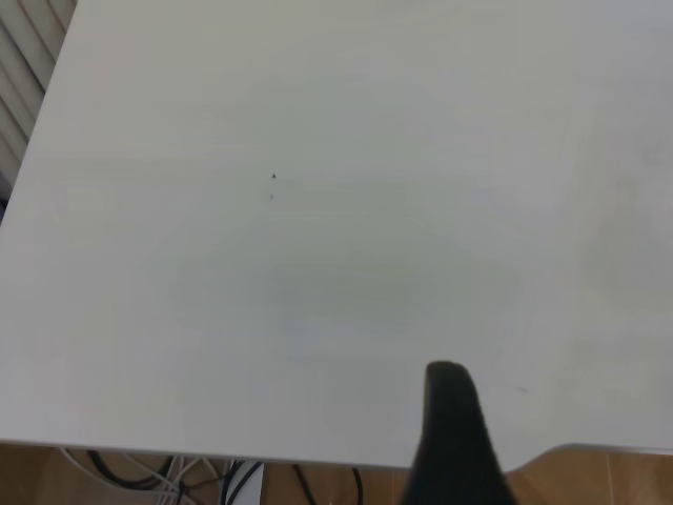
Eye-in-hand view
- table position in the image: (314, 262)
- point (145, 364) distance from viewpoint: 49.9 cm
